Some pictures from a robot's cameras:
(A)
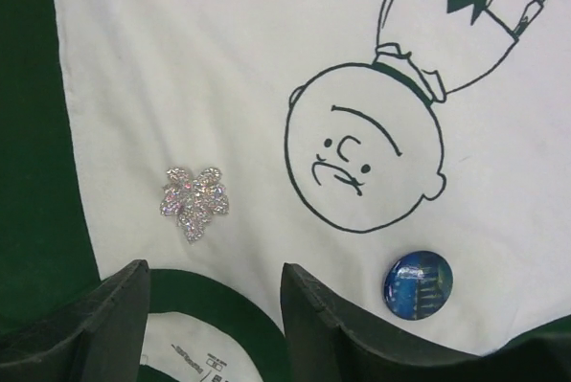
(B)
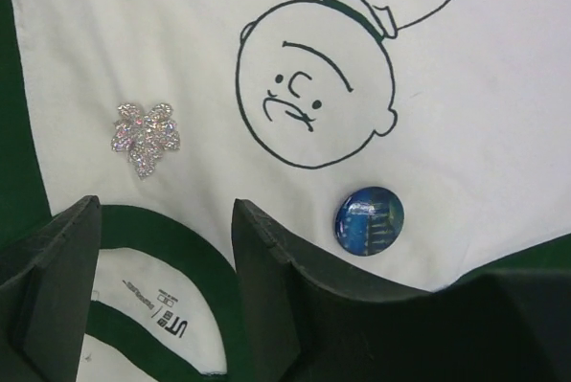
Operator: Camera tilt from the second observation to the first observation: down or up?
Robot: Up.
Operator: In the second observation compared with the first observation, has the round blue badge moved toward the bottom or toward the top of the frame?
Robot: Toward the top.
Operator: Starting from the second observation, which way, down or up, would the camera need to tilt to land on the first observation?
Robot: Up.
